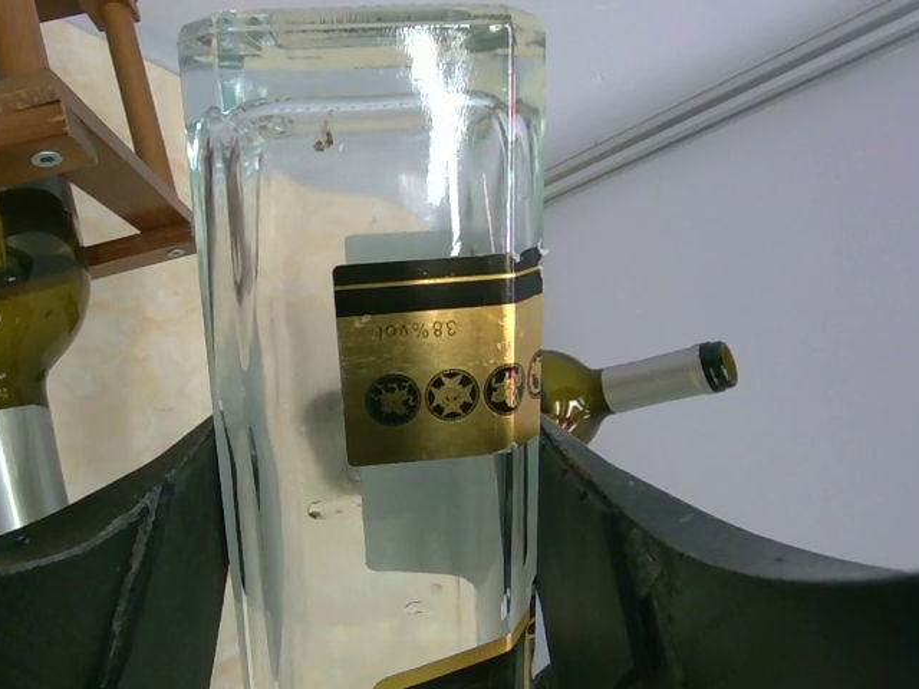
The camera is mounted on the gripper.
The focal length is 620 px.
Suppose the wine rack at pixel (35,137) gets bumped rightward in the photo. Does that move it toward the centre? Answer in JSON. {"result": "yes"}
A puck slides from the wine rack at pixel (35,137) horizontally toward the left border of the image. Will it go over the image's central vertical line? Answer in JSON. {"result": "no"}
